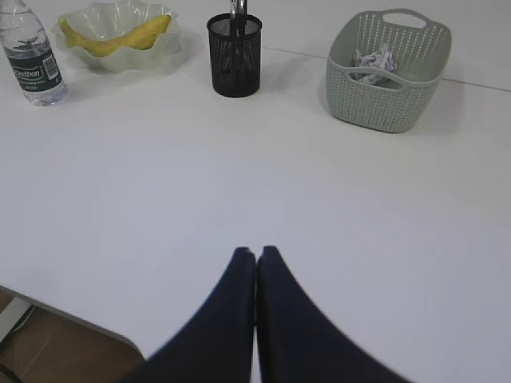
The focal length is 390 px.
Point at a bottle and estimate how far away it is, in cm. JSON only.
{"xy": [32, 56], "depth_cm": 56.2}
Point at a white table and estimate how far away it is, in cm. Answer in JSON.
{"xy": [240, 183], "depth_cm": 48.5}
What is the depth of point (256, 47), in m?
0.589
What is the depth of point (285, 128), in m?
0.567
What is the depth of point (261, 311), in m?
0.097
